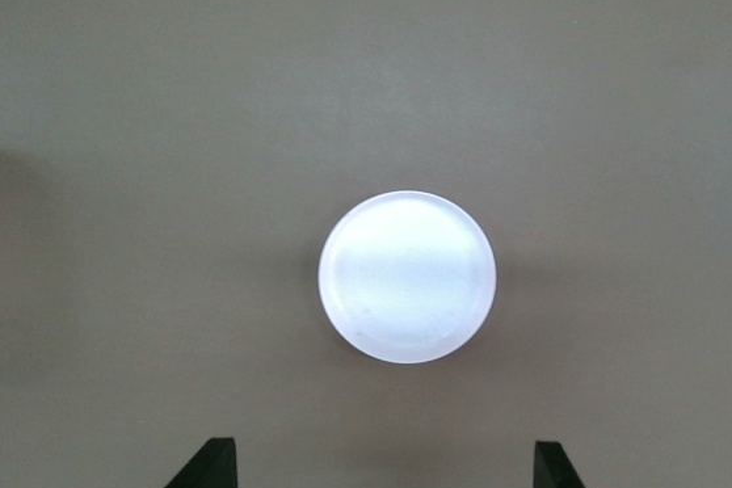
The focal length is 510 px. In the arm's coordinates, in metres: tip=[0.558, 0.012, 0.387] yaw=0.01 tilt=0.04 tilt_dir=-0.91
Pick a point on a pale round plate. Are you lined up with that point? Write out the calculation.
Pale round plate: at (407, 274)
Spot straight below the gripper: (399, 269)
Offset right in the image ≈ 0.008 m
Offset up in the image ≈ -0.006 m
Image right, in the arm's axes = (cos(yaw), sin(yaw)) = (cos(0.01), sin(0.01)) = (1.000, 0.010)
Image up, in the arm's axes = (-sin(yaw), cos(yaw)) = (-0.010, 1.000)
Move = offset right · image right + offset up · image up = 0.008 · (1.000, 0.010) + (-0.006) · (-0.010, 1.000) = (0.008, -0.006) m
New position = tip + move = (0.558, 0.012) + (0.008, -0.006) = (0.566, 0.006) m
Length of the move = √(0.008² + (-0.006)²) = 0.010 m
Lined up (within 0.02 m)? 0.010 < 0.02, so yes
